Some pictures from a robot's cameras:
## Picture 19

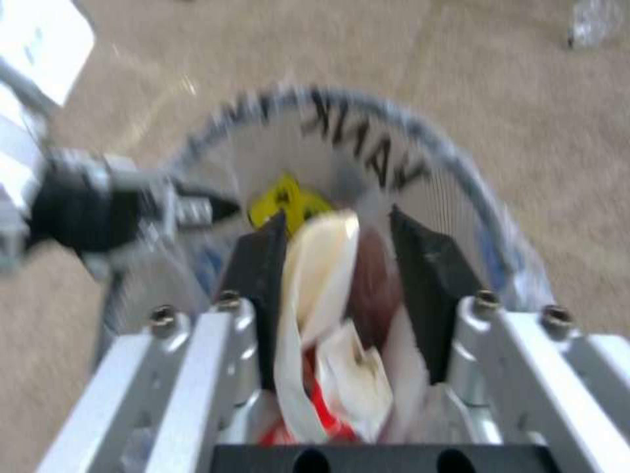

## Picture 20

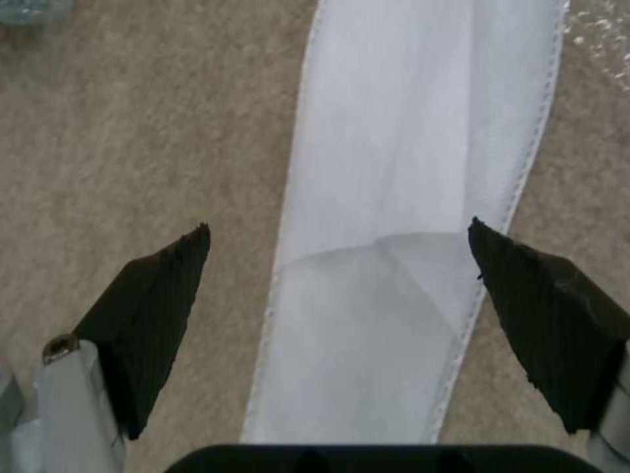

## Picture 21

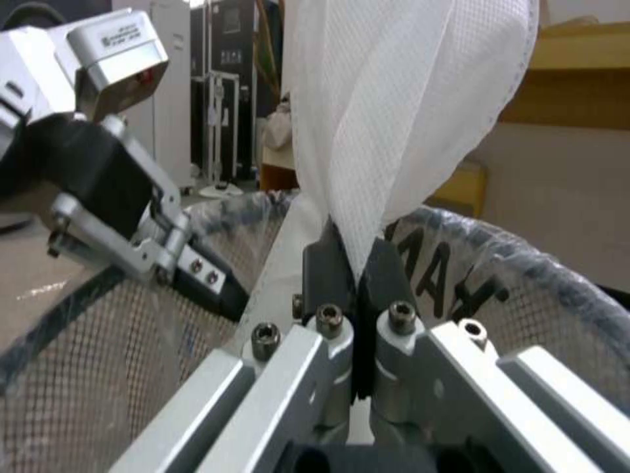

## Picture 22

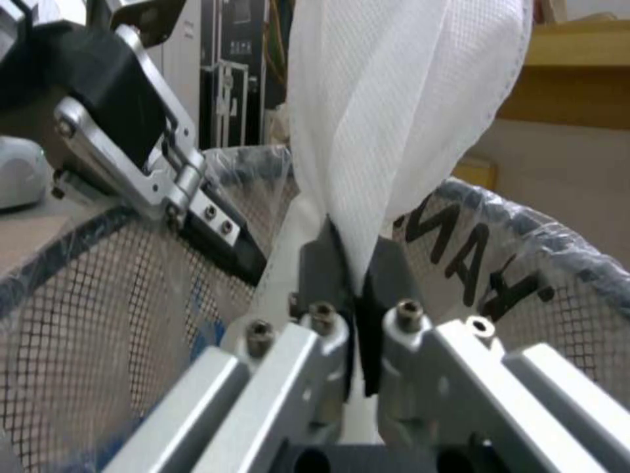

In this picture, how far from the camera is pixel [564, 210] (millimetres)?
1539mm
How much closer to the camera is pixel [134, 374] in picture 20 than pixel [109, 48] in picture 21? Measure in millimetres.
89mm
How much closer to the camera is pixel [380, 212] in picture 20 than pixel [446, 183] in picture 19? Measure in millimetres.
52mm
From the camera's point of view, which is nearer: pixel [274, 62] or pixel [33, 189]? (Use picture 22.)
pixel [33, 189]
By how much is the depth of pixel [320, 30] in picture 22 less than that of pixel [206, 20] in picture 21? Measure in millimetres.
3175mm
